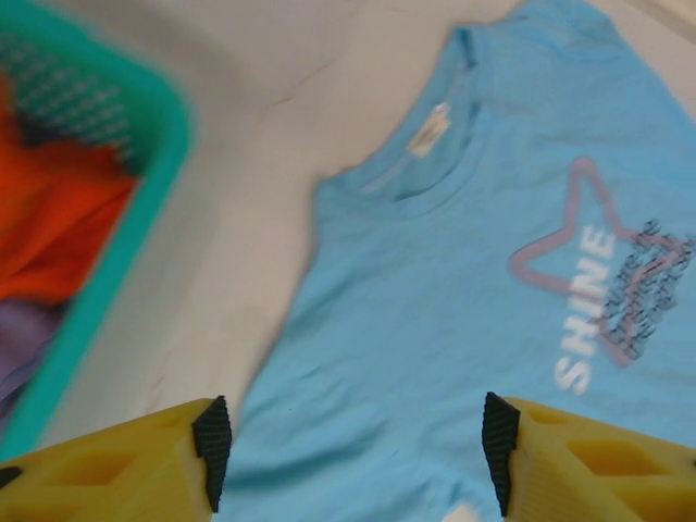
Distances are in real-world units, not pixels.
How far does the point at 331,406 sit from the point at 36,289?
190 millimetres

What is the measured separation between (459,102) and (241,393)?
287 mm

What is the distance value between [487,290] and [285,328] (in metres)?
0.161

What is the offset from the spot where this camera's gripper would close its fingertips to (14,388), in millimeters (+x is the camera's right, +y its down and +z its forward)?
(-160, 26, 107)

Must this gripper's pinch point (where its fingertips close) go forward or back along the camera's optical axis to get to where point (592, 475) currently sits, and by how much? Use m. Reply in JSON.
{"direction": "back", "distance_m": 0.034}

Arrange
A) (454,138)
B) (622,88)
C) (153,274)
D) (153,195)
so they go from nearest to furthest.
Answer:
(153,195) → (153,274) → (454,138) → (622,88)

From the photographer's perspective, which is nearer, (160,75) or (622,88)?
(160,75)

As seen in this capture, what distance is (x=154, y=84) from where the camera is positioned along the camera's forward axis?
0.654 ft

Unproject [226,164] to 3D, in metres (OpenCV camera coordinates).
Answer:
(-0.088, -0.069, 0.308)

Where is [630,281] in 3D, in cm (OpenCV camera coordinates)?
(24.8, 1.8, 37.3)

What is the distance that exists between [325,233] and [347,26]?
17.4 cm

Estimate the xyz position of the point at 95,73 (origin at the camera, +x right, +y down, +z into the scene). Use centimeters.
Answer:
(-12.0, -8.9, 20.0)

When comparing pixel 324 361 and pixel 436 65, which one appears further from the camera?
pixel 436 65

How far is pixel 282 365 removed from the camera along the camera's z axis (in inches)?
11.67

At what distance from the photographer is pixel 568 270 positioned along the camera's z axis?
359mm

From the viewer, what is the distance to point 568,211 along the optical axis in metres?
0.369

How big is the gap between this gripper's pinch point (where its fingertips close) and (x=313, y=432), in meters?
0.219

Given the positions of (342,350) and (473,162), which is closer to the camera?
(342,350)

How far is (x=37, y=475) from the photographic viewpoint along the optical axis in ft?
0.203

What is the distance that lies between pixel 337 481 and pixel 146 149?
244 mm

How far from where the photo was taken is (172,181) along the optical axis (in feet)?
0.637

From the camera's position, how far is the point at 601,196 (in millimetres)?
380

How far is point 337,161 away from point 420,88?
0.098 metres

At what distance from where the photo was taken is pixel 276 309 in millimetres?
301

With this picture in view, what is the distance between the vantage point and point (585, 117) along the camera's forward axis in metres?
0.389

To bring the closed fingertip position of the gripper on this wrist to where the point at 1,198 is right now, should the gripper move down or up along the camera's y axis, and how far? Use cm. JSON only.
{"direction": "up", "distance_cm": 6.0}

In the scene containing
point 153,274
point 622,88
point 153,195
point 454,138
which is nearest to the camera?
point 153,195
